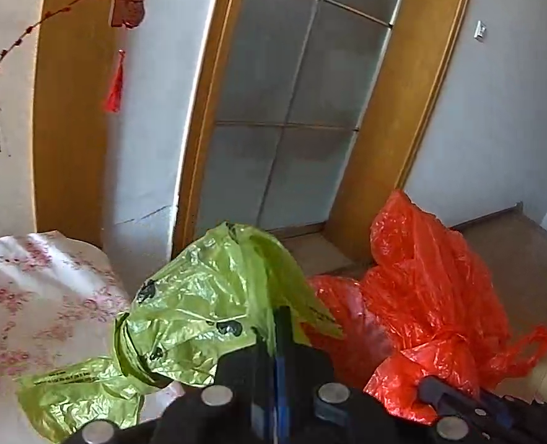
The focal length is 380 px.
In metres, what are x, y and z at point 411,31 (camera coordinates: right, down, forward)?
(0.569, -0.789, 1.366)

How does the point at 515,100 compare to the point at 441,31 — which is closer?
the point at 441,31

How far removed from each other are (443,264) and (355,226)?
1.545 metres

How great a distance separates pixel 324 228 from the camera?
1.912 metres

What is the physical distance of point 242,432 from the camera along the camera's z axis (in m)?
0.072

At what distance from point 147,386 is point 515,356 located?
22.3 cm

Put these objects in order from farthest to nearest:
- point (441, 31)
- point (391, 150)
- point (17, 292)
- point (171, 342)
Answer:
point (391, 150), point (441, 31), point (17, 292), point (171, 342)

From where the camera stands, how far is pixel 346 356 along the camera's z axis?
1.461 ft

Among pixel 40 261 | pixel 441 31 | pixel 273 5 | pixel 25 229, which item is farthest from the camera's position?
pixel 441 31

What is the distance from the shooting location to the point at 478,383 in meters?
0.190

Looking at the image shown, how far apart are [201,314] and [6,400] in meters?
0.215

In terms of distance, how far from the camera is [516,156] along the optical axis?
2.460 m

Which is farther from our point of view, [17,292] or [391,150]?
[391,150]

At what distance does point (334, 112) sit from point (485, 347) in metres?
1.448

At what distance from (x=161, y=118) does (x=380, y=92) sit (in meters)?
1.074

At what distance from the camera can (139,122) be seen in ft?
2.552

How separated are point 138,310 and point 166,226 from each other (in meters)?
0.870

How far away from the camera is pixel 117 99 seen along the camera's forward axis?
1.492ft

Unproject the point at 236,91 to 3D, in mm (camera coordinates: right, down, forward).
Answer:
(-125, -440, 1234)

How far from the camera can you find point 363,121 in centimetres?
163.3

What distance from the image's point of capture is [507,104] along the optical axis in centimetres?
190.1

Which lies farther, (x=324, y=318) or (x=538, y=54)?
(x=538, y=54)

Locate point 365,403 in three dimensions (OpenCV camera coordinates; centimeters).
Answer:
(2.0, 4.0, 7.5)
